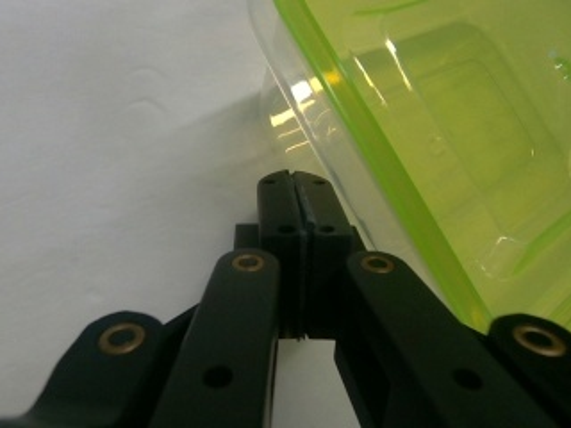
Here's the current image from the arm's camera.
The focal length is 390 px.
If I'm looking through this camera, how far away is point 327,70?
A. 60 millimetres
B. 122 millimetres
B

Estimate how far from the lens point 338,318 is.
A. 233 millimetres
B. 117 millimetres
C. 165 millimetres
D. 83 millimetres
D

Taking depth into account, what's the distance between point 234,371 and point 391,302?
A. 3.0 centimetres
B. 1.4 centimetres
A

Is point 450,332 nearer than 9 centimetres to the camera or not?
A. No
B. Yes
B

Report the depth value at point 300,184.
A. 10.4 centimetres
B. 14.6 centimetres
A

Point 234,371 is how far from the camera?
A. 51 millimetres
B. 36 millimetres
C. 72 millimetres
A

